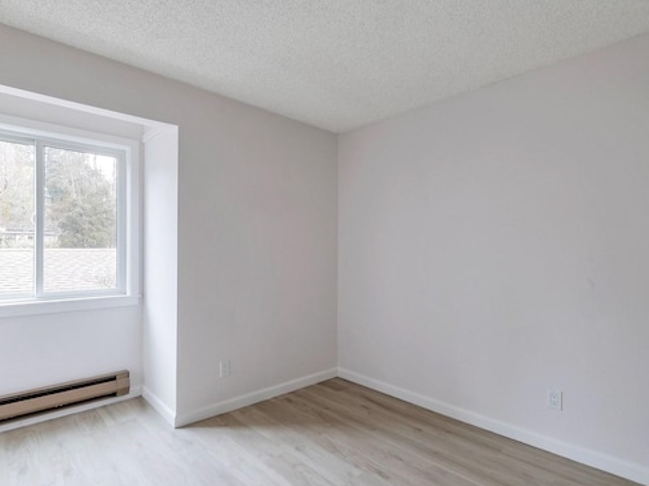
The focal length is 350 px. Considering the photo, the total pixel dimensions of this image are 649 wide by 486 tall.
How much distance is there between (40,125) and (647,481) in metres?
4.46

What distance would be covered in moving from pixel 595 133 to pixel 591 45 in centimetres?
50

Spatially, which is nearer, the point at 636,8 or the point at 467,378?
the point at 636,8

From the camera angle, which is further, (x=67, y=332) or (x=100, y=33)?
(x=67, y=332)

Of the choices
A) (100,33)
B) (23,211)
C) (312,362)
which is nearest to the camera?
(100,33)

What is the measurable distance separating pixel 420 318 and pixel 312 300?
101 cm

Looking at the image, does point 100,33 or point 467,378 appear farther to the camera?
point 467,378

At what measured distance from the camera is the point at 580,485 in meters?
2.04

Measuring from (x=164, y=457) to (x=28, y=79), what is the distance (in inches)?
93.6

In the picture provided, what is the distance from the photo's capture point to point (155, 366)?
2.70m

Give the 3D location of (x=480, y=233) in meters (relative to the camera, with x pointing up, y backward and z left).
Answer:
(0.06, -2.74, -1.13)

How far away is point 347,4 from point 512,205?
1709 mm

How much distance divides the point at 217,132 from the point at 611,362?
118 inches

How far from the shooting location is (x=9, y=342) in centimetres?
223

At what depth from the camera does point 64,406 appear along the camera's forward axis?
7.99 ft

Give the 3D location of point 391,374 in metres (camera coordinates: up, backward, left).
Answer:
(-1.20, -3.21, -0.58)

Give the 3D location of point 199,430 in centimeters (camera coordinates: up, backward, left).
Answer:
(-136, -239, 91)

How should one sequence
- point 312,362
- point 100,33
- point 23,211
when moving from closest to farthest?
1. point 100,33
2. point 23,211
3. point 312,362

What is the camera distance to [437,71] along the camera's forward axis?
2.49m

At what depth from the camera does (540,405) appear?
7.97 feet

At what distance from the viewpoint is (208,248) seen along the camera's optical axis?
8.68ft

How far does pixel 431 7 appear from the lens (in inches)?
72.5

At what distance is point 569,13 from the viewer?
1.96 m
